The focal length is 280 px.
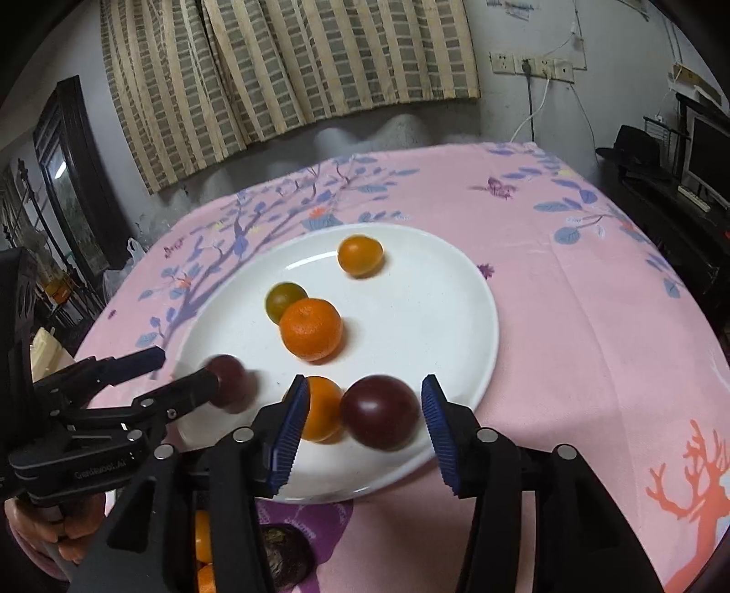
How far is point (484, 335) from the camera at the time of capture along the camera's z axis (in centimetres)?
16.1

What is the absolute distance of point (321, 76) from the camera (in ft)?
2.185

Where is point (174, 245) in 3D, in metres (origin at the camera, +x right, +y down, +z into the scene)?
(-0.412, -0.141, 0.491)

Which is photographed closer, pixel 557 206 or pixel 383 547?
pixel 383 547

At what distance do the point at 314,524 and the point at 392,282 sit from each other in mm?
199

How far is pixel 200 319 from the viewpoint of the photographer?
23.7cm

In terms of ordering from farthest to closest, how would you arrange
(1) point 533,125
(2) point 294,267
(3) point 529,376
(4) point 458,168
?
(1) point 533,125 → (4) point 458,168 → (2) point 294,267 → (3) point 529,376

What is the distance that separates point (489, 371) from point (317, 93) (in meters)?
1.007

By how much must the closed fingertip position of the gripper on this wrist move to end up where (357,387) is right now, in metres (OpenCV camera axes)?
(-0.006, 0.002, 0.011)

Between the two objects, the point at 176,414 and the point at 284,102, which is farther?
the point at 284,102

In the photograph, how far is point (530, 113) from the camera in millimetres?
693

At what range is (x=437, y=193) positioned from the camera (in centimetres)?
36.3

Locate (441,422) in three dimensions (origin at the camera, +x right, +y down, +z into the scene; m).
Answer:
(0.024, 0.036, 0.084)

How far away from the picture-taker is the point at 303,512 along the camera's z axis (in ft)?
0.434

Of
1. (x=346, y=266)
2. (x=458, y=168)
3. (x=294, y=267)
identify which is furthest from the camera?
(x=458, y=168)

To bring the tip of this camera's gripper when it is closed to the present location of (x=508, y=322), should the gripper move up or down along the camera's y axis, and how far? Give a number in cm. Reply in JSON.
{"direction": "up", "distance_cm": 2.8}

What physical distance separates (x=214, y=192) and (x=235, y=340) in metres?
1.120

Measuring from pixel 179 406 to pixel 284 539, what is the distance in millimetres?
89

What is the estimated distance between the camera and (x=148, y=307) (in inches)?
13.76

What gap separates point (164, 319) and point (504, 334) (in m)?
0.397

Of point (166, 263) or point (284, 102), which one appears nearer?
point (166, 263)

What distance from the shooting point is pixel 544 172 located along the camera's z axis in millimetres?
341

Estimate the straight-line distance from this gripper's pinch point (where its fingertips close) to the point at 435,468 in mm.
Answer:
64

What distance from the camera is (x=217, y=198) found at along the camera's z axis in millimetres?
1060

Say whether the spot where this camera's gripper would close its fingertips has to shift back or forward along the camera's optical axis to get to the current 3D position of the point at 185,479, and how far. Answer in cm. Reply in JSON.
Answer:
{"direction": "back", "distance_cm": 7.3}

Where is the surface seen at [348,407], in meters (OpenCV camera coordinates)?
(-0.009, 0.049, 0.137)

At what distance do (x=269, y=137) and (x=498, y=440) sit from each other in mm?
967
